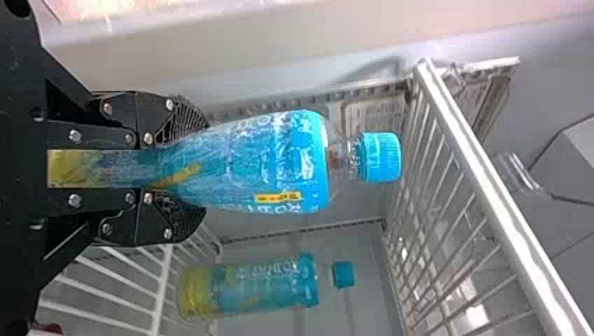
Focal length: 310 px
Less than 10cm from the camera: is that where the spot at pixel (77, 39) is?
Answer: no
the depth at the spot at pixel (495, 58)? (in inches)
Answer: about 10.7in
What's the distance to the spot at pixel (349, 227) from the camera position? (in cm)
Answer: about 51.4cm
